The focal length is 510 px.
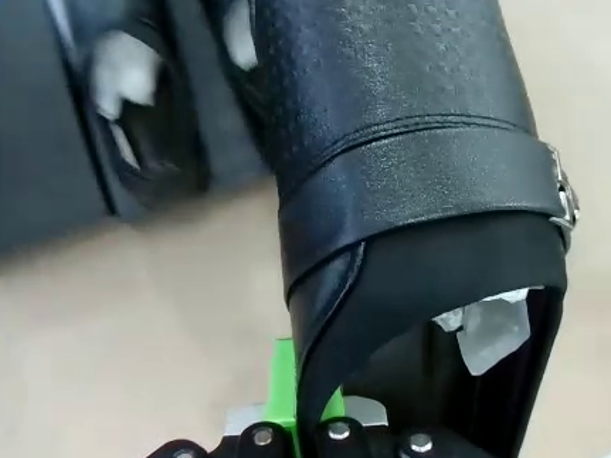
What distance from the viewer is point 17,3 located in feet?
1.363

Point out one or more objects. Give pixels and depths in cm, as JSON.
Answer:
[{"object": "stand", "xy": [10, 115], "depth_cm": 41.8}, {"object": "black dress shoe", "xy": [414, 136], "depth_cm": 10.1}]

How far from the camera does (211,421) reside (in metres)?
0.446

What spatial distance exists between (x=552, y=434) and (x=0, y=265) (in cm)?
59.2

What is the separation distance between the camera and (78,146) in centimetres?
42.2

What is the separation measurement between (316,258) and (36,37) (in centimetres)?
44.8

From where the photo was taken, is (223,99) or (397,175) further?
(223,99)

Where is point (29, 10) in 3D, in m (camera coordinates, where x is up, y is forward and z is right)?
(0.212, 0.417, -0.268)

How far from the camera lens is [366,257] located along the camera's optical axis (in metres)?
0.099

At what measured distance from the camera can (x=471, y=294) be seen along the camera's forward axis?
96 mm

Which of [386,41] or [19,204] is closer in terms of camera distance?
[386,41]

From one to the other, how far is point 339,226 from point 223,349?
38.7 cm

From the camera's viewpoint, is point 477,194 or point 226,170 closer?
point 477,194

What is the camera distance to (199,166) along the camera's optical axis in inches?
15.72

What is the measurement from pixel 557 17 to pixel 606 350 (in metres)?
0.408

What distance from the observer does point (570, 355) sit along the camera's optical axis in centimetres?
46.6

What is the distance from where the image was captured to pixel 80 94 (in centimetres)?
43.3

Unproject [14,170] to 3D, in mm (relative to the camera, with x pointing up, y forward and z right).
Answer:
(53, 418, -266)
